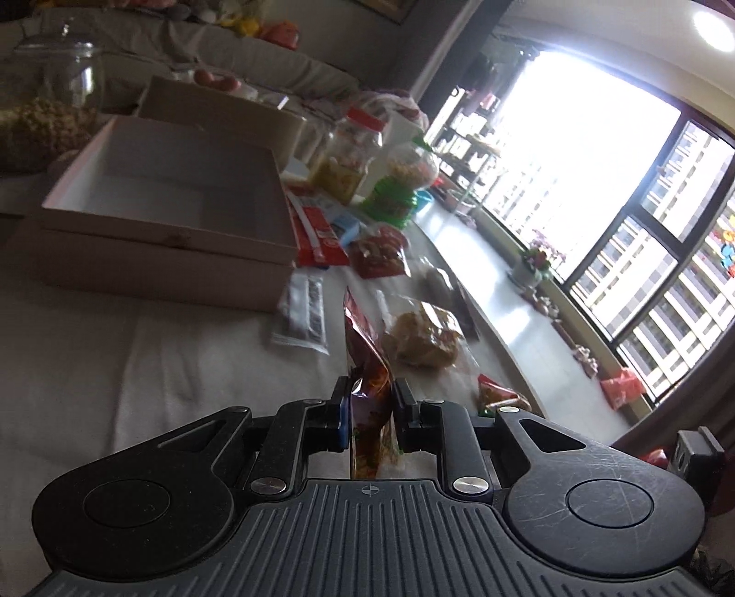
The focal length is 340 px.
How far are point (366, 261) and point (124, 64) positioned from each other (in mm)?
1712

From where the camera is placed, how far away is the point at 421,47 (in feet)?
5.583

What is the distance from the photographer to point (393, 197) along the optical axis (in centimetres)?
53.9

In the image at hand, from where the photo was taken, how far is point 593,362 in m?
2.077

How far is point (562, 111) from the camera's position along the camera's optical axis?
2.352 meters

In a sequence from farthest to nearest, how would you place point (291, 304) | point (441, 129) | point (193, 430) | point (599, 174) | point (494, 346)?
point (441, 129) > point (599, 174) > point (494, 346) > point (291, 304) > point (193, 430)

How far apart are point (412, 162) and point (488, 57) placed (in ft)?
8.703

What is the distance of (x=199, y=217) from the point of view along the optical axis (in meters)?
0.316

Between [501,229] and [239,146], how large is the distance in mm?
3054

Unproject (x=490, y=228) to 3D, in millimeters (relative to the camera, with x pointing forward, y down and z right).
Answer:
(3134, -731, 1187)

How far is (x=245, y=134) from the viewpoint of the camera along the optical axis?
1.291ft

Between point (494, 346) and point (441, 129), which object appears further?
point (441, 129)

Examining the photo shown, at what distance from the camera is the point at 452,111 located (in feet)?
10.497

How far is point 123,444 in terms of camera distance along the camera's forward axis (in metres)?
0.140

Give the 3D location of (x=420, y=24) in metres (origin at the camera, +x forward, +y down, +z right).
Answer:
(1.702, -1.848, 0.349)

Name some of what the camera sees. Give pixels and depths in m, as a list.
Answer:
- red snack pouch [368,363]: 0.141 m
- white sachet [306,317]: 0.296 m

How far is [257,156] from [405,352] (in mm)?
276

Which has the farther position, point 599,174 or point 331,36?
point 599,174
